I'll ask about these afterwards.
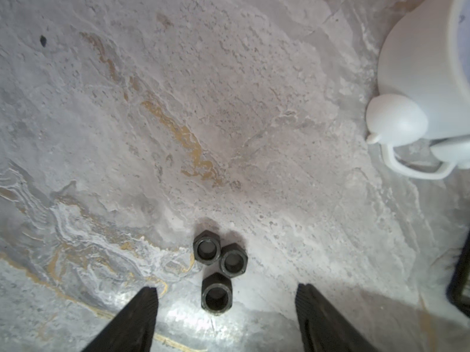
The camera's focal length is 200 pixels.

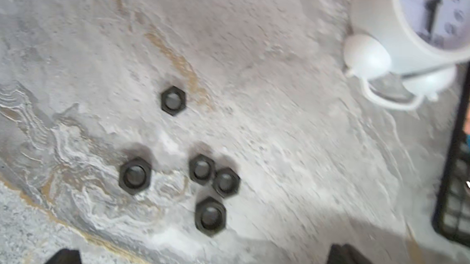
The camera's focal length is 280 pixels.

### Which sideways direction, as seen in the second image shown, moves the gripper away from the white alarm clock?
Left

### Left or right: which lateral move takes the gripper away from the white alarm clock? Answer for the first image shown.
Left

